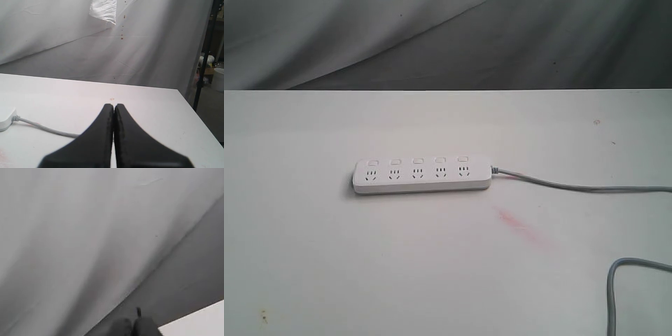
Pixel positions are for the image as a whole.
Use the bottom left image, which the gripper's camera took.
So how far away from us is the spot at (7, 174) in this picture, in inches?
32.5 in.
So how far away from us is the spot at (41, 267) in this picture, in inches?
36.1 in.
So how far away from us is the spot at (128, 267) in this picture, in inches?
38.7 in.
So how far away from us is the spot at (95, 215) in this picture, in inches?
35.4 in.
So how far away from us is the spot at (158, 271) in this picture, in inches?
40.0 in.
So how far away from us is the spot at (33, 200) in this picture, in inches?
33.6 in.
